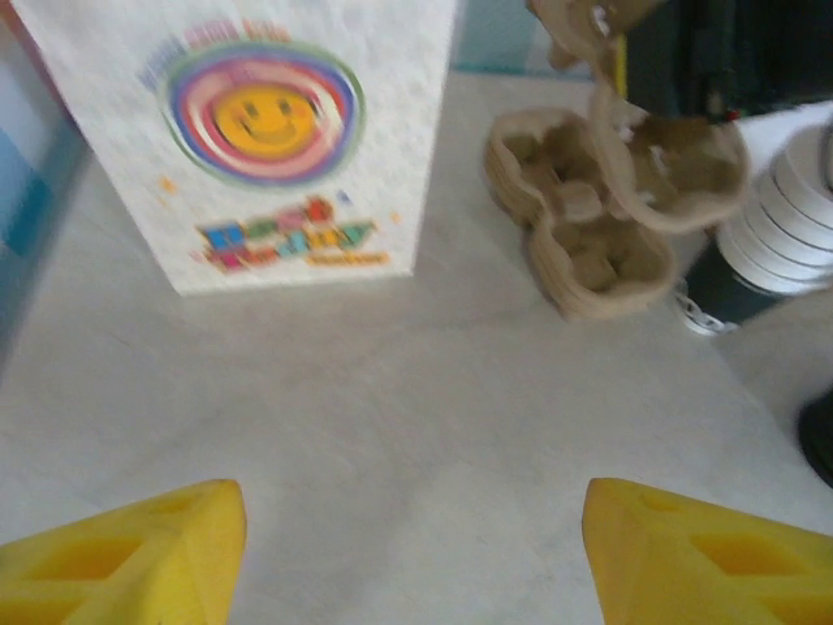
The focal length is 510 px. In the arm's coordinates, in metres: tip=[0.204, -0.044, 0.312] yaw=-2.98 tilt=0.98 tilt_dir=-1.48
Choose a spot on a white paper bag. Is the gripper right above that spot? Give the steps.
White paper bag: at (258, 130)
Spot straight below the gripper: (365, 583)
Offset right in the picture ≈ -0.076 m
Offset up in the picture ≈ 0.230 m
Picture right, in the arm's axes = (cos(yaw), sin(yaw)) = (cos(-2.98), sin(-2.98)) = (-0.987, -0.161)
Picture up, in the arm's axes = (-sin(yaw), cos(yaw)) = (0.161, -0.987)
Move = offset right * picture right + offset up * picture up = -0.076 * (-0.987, -0.161) + 0.230 * (0.161, -0.987) = (0.112, -0.215) m
Target = tip + move = (0.204, -0.044) + (0.112, -0.215) = (0.316, -0.259) m
Distance to move = sqrt(0.112^2 + (-0.215)^2) = 0.242 m
Lined up (within 0.02 m)? 0.242 >= 0.02, so no
